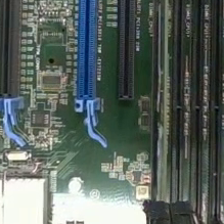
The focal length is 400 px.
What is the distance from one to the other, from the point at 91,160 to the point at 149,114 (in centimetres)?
4.0

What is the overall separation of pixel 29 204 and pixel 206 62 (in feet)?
0.389

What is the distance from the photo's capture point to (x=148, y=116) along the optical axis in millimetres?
218

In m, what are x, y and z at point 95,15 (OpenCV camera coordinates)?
(-0.009, -0.051, 0.212)

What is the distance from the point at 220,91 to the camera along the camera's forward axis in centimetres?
21.4

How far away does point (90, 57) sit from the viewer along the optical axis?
21.2 cm

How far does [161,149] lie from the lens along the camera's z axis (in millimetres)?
218

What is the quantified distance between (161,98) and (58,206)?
0.079 m

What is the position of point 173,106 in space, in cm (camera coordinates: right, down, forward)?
(3.3, -0.3, 21.6)

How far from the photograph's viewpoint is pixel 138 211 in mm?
223

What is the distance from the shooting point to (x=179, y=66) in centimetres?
21.4

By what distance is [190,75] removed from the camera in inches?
8.42

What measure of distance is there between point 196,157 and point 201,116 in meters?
0.023

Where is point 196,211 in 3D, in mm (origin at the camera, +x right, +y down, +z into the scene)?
(45, 53, 219)

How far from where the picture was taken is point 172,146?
21.8 centimetres

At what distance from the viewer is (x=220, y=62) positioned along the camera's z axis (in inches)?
8.33

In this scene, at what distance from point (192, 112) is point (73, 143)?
6.6 cm

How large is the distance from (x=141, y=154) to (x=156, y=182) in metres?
0.017
